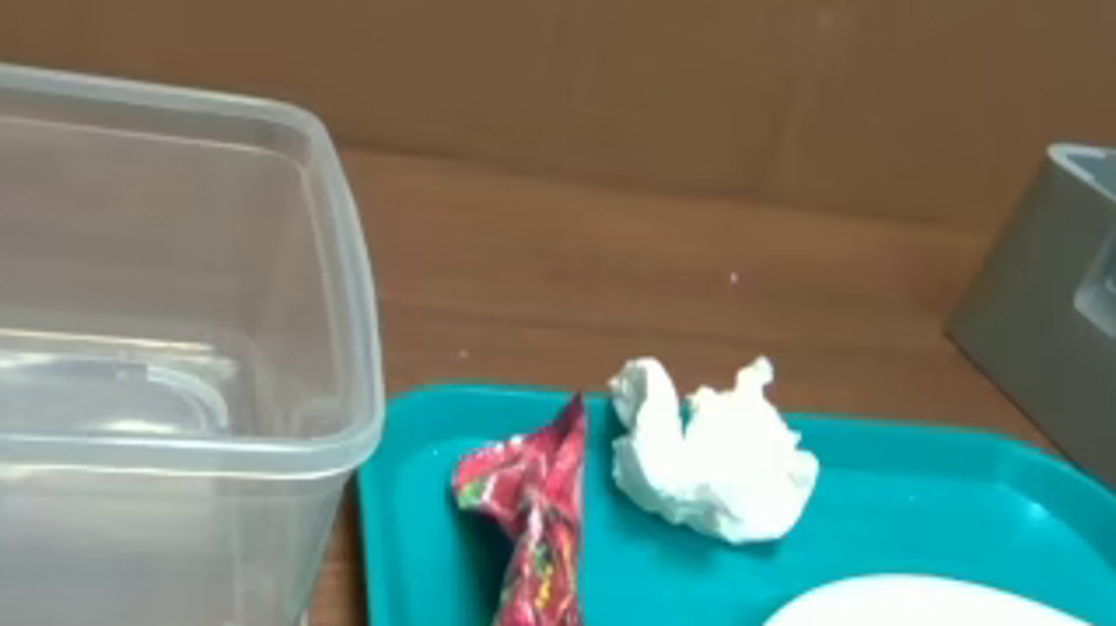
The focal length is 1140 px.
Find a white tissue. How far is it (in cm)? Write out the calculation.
Pixel: (722, 477)
Edge pixels: (613, 449), (799, 449)
Span in pixels = 799 - 613 = 186 px
Physical span ≈ 6.5 cm
Distance = focal length × physical span / span in pixels = 1140 × 6.5 / 186 = 39.8 cm
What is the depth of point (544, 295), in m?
0.522
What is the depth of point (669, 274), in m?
0.568
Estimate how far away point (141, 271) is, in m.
0.392
